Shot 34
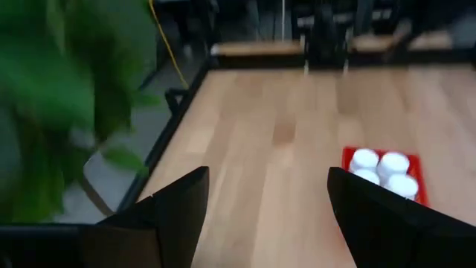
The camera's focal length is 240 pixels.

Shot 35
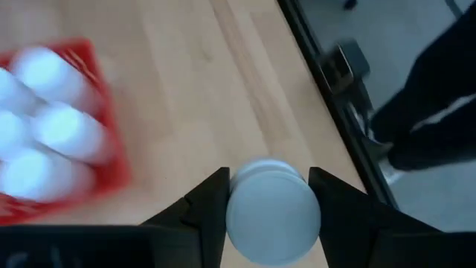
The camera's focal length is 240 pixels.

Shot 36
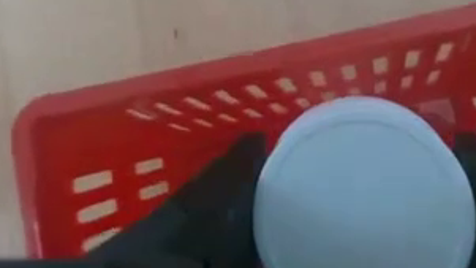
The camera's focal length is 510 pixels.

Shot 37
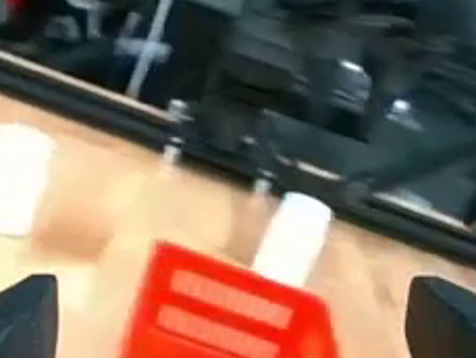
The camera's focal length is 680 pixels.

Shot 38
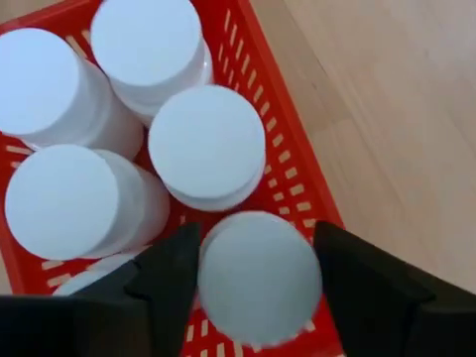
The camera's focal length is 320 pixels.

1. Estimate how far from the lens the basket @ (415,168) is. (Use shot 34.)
~16.5 in
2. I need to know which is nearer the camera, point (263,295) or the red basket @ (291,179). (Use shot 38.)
point (263,295)
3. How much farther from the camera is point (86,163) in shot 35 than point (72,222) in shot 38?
5.3 in
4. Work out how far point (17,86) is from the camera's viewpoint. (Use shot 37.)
~30.0 in
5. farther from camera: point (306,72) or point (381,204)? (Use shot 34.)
point (306,72)
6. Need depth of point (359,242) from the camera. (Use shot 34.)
~3.2 in
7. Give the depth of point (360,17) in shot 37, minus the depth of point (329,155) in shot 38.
11.1 in
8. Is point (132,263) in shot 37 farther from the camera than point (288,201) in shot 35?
yes
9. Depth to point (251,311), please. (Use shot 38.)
~3.8 in
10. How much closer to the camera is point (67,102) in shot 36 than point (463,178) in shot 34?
12.2 in
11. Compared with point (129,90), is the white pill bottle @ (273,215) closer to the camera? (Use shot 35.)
yes
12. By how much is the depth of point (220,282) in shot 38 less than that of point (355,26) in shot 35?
42.3 in
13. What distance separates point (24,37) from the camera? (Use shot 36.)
~6.6 in
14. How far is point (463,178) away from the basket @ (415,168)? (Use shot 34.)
~3.0 in
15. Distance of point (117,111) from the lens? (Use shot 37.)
~31.7 in
